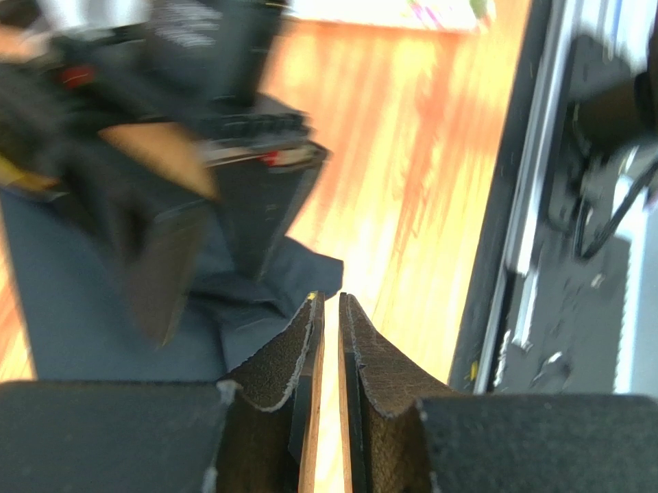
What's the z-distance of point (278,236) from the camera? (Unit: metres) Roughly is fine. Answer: 0.25 metres
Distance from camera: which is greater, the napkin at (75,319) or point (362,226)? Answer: point (362,226)
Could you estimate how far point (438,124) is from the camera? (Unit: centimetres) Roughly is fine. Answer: 34 centimetres
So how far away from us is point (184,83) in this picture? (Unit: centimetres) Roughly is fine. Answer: 17 centimetres
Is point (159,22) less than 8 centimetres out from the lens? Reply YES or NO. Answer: NO
